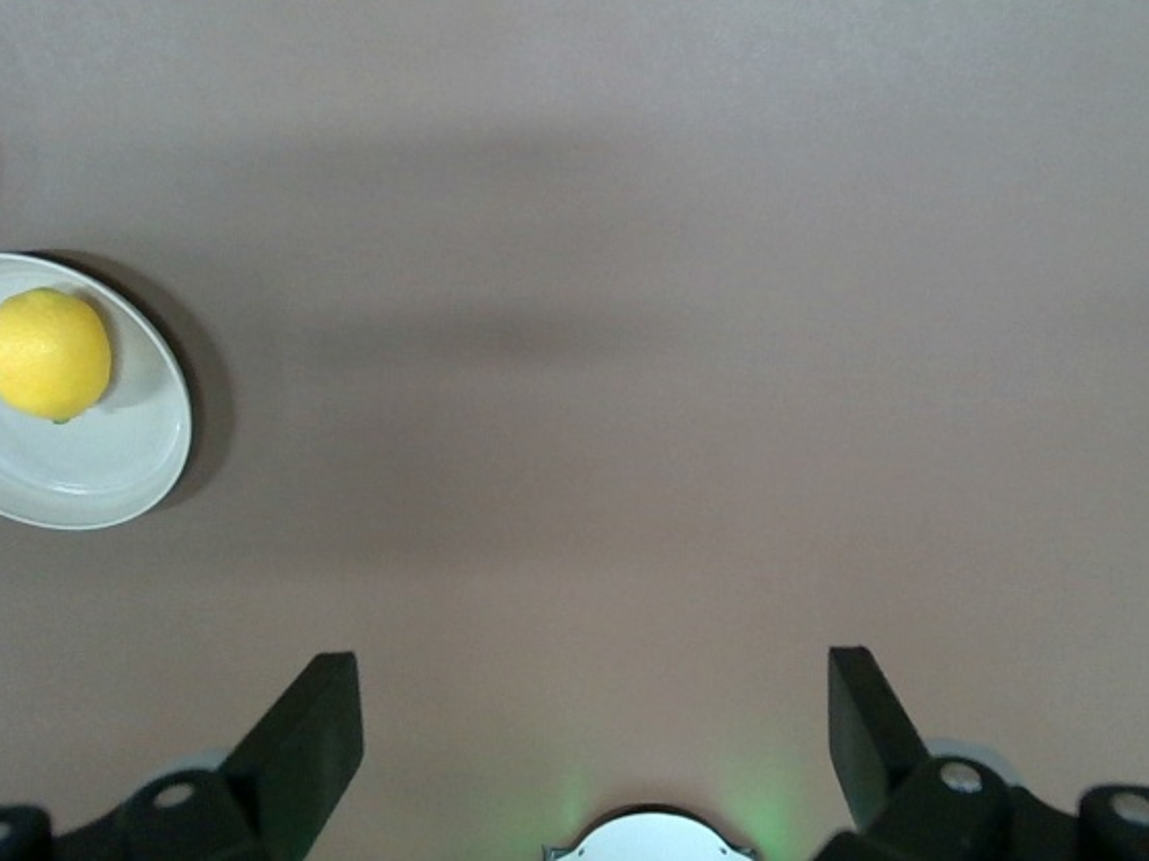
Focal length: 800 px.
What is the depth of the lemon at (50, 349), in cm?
51.7
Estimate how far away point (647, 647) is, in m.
0.63
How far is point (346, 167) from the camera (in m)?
0.50
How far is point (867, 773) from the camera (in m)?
0.12
